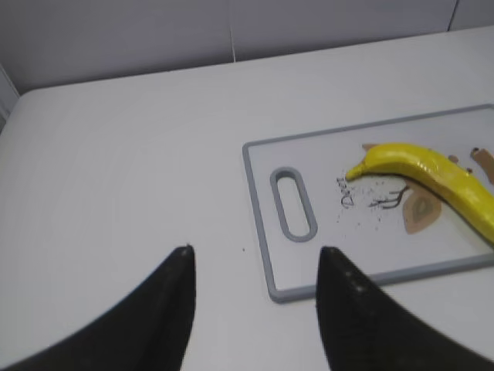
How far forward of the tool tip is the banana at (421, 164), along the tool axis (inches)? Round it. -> Approx. 12in.
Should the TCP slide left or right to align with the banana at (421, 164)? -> Right!
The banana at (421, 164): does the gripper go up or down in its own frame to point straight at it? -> Down.
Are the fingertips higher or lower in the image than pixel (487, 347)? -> Higher.
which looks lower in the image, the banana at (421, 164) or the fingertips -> The fingertips.
